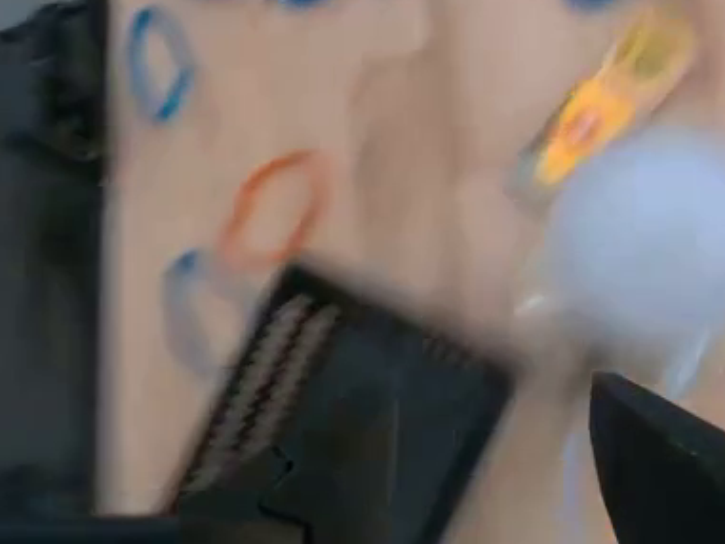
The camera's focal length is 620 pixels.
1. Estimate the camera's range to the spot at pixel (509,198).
I'd say 30.2 cm.
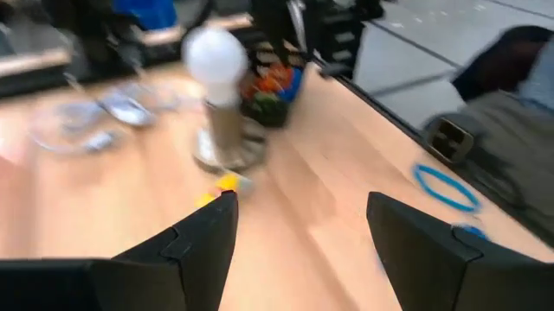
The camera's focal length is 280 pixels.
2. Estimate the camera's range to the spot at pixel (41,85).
I'd say 47.7 cm.
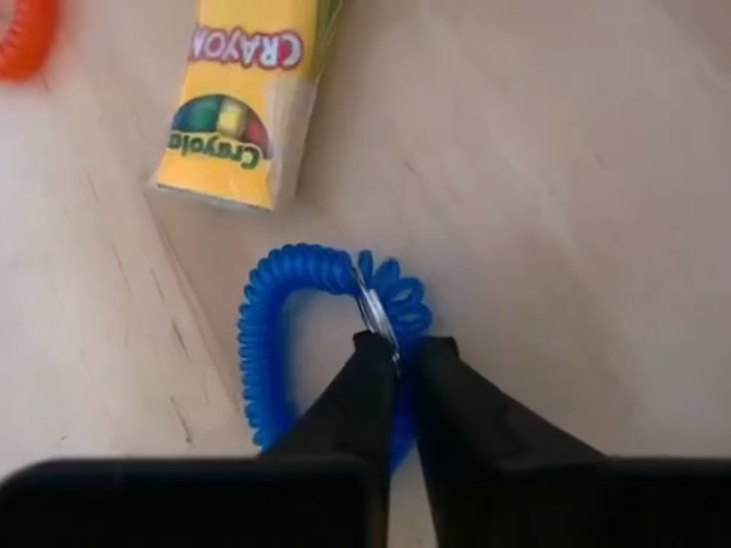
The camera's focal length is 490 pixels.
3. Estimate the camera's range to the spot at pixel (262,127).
I'd say 9.7 cm.
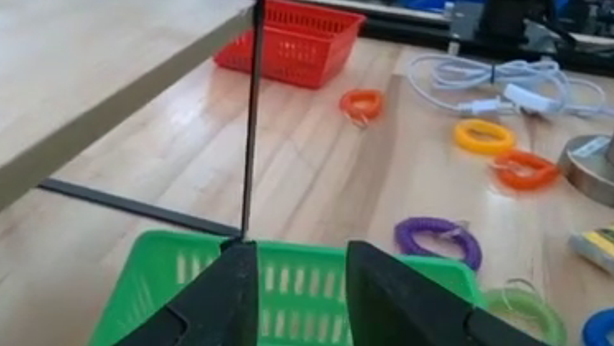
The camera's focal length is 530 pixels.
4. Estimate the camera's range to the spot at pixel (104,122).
I'd say 16.5 cm.
